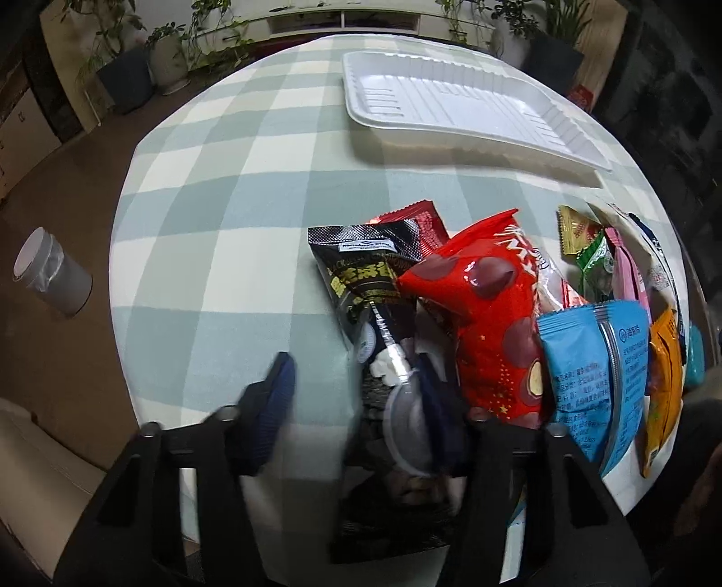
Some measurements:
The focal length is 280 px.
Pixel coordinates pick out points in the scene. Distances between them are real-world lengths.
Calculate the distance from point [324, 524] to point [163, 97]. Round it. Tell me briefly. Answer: approx 243 cm
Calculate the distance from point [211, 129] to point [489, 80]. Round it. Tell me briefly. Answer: approx 34 cm
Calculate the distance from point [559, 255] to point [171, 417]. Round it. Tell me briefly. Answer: approx 25 cm
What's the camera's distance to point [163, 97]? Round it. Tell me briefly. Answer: It's about 135 cm away.
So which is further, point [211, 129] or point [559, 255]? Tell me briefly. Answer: It would be point [211, 129].
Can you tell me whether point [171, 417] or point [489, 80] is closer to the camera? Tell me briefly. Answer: Point [171, 417], it seems.
